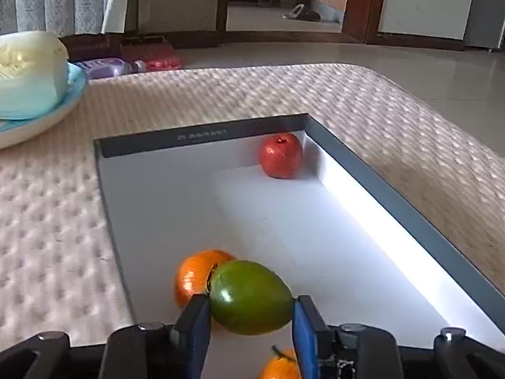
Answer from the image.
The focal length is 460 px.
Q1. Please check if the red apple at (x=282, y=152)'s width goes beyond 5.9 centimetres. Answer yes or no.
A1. no

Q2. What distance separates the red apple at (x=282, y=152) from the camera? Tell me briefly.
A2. It's 33.7 centimetres away.

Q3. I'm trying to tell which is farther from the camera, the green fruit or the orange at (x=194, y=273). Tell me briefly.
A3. The farther one is the orange.

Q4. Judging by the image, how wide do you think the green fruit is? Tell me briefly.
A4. Somewhere near 2.8 centimetres.

